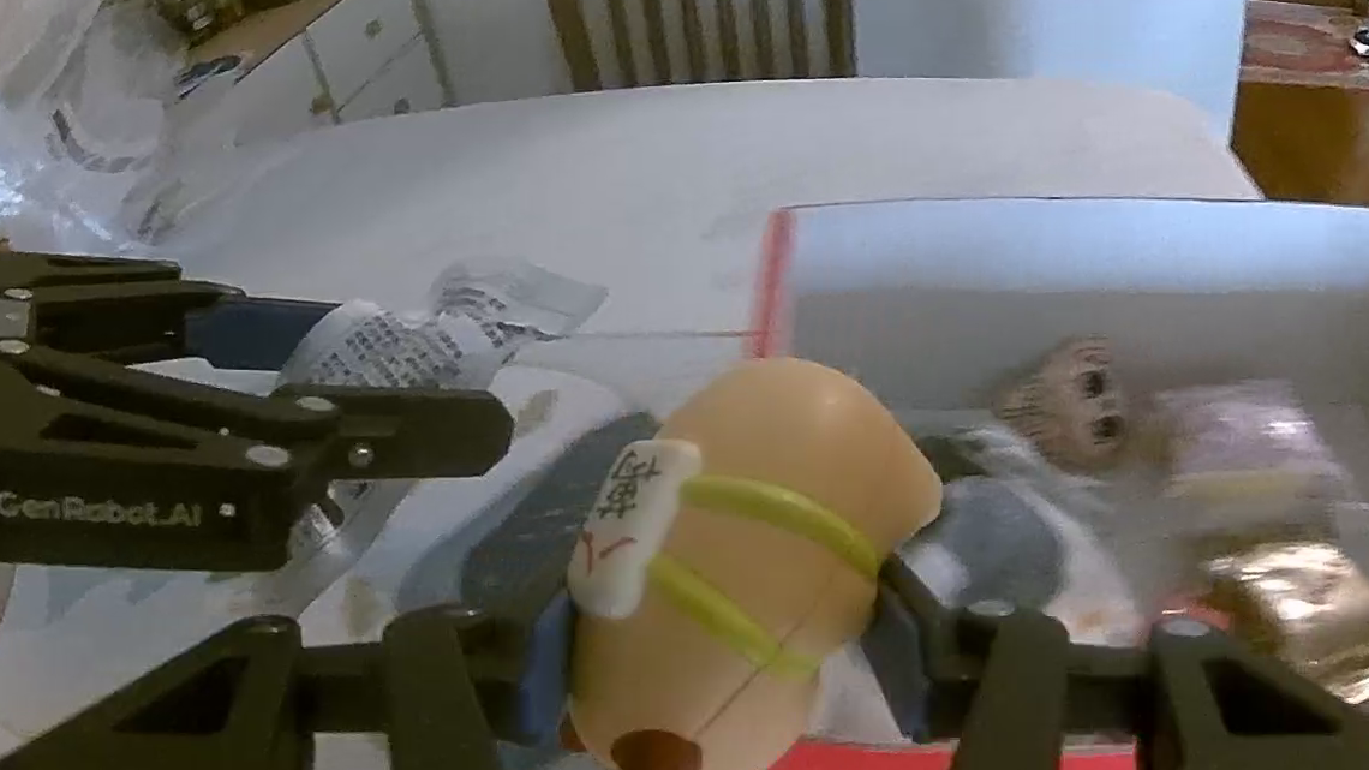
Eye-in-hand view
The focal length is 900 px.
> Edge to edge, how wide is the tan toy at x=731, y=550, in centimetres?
Just about 4.1 centimetres.
